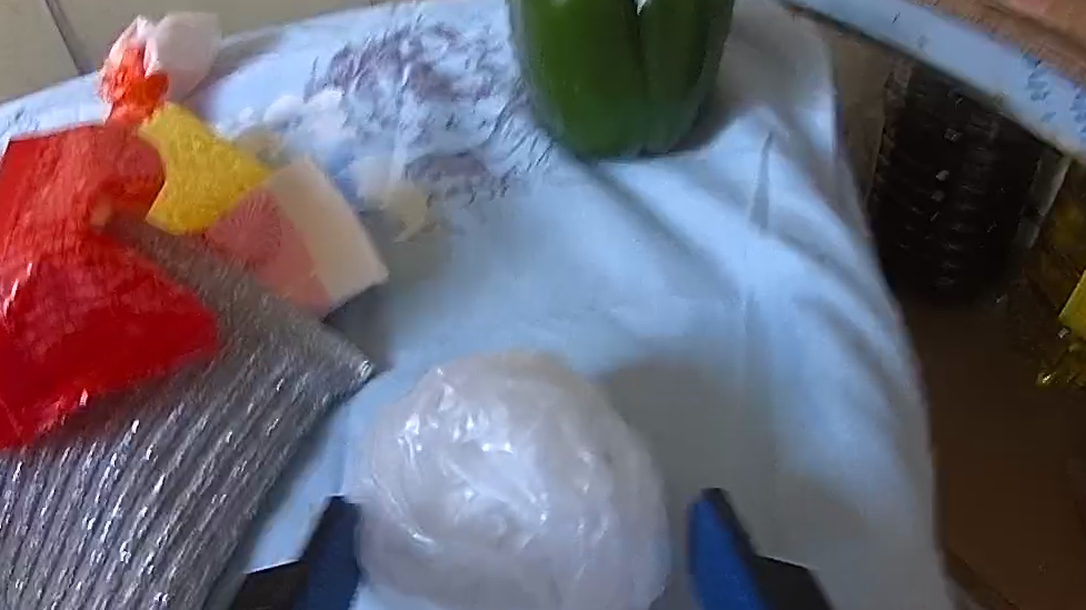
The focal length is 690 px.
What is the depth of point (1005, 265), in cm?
56.3
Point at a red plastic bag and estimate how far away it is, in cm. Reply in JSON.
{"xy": [75, 321], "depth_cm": 13.3}
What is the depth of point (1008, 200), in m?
0.505
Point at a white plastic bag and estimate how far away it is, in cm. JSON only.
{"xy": [512, 501], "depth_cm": 10.9}
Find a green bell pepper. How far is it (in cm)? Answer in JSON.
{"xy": [618, 0], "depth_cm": 18.3}
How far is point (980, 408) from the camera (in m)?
0.543
